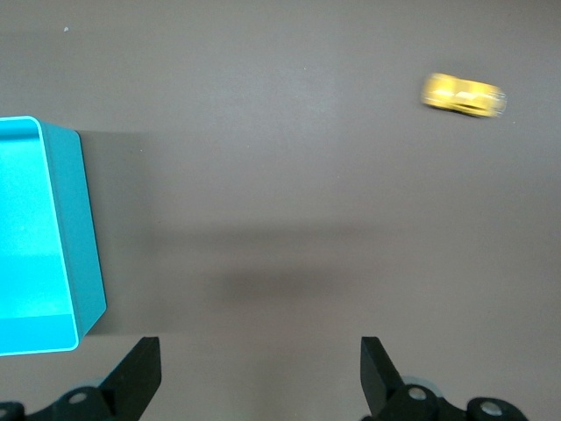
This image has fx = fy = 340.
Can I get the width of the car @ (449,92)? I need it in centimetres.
Approximately 4.9 centimetres.

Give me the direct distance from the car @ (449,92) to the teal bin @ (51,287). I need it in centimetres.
The distance is about 72.4 centimetres.

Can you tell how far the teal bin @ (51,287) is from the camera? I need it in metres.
Looks like 0.572 metres.

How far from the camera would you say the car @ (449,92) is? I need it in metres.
The camera is 0.522 metres from the car @ (449,92).

